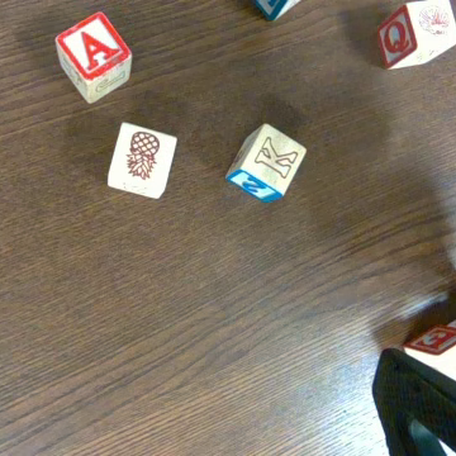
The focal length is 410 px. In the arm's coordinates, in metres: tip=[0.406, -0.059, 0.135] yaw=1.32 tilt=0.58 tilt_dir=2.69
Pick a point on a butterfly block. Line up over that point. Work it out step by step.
Butterfly block: pixel (94, 52)
Spot straight below the gripper: (140, 314)
Error right in the image ≈ -0.030 m
Error up in the image ≈ 0.140 m
Image right, in the arm's axes = (cos(yaw), sin(yaw)) = (cos(1.32), sin(1.32)) = (0.248, 0.969)
Image up, in the arm's axes = (-sin(yaw), cos(yaw)) = (-0.969, 0.248)
Move = error right × image right + error up × image up = -0.030 × (0.248, 0.969) + 0.140 × (-0.969, 0.248) = (-0.143, 0.006) m
New position = tip + move = (0.406, -0.059) + (-0.143, 0.006) = (0.263, -0.053) m
Distance to move = √((-0.143)² + 0.006²) = 0.143 m
Lined up already (within 0.02 m)? 0.143 ≥ 0.02, so no
